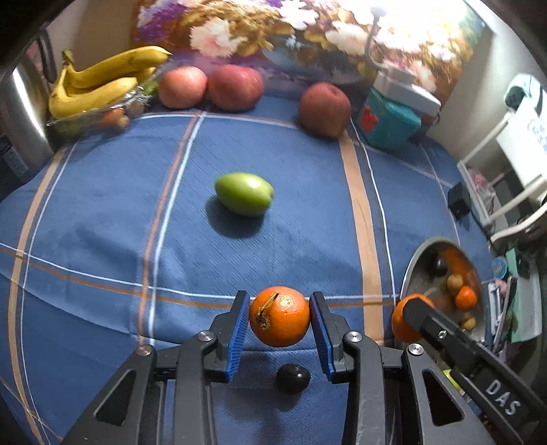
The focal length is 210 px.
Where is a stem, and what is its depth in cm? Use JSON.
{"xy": [268, 305], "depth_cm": 10.4}
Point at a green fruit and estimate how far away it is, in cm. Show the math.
Position in the image: (244, 193)
Opposite edges: (214, 188), (272, 199)
Size in pixels = √((272 - 214)² + (199 - 188)²) = 59 px
Actual size ≈ 5.1 cm
Distance from the camera = focal length · actual size / size in pixels = 210 · 5.1 / 59 = 18.2 cm
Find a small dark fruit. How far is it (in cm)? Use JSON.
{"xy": [292, 378], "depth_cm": 13.1}
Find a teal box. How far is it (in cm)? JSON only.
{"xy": [390, 123], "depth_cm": 24.1}
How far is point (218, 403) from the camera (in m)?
0.125
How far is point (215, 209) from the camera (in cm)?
18.7
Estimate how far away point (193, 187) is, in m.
0.190
